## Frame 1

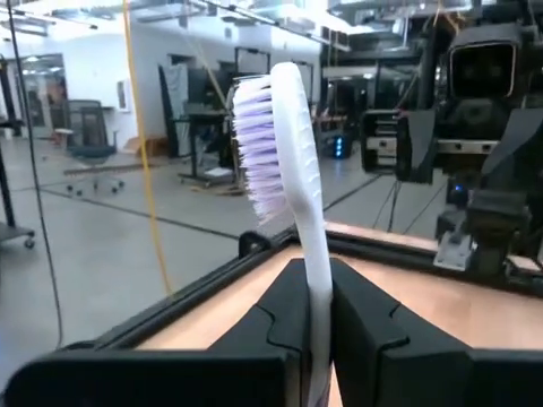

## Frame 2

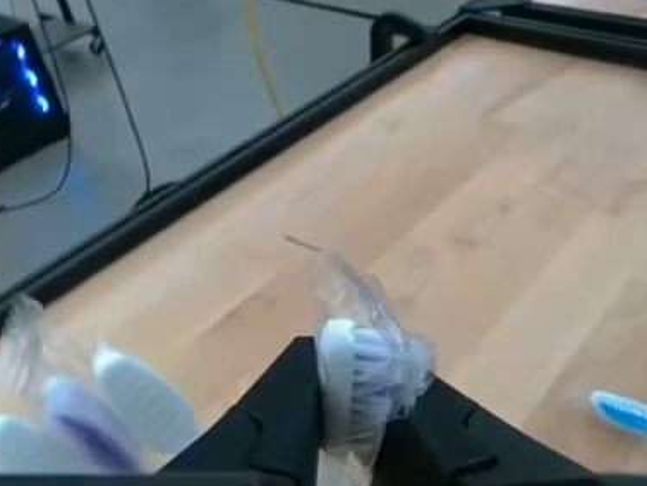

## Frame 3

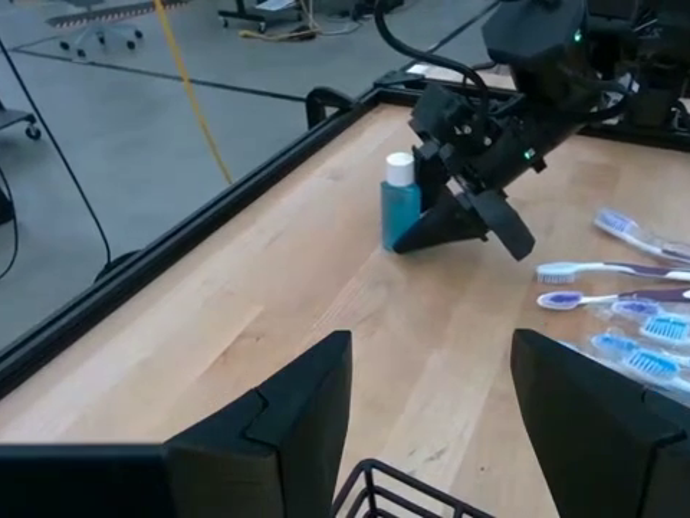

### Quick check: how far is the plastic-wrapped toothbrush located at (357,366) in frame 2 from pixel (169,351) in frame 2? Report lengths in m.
roughly 0.29 metres

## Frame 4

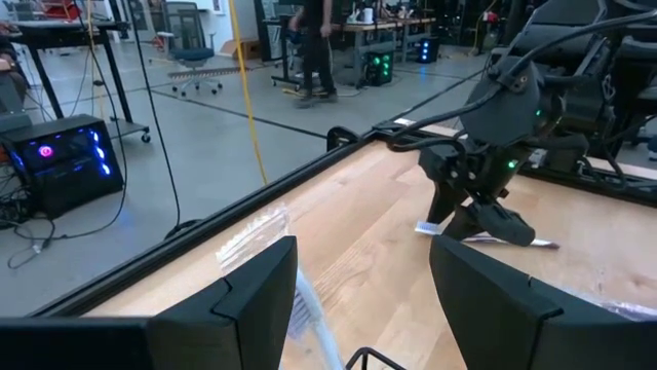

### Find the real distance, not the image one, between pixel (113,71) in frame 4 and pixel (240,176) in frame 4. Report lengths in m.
roughly 1.64 metres

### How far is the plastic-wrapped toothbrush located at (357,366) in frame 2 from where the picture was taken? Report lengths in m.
roughly 0.09 metres

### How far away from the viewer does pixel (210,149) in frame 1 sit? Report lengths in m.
roughly 5.45 metres

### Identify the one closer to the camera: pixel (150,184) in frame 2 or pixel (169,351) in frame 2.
pixel (169,351) in frame 2

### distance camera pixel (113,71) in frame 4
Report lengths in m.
roughly 2.93 metres

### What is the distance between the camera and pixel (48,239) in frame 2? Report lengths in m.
roughly 1.89 metres

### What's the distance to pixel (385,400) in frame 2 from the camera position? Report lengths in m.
roughly 0.08 metres

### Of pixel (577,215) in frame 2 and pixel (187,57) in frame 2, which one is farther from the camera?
pixel (187,57) in frame 2

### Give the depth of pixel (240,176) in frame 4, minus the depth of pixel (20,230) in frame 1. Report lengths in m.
-0.57 metres

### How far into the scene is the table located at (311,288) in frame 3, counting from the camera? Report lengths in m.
roughly 0.40 metres

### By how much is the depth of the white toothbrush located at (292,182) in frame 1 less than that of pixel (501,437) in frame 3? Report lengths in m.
0.20 metres

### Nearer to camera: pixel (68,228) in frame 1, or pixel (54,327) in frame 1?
pixel (54,327) in frame 1

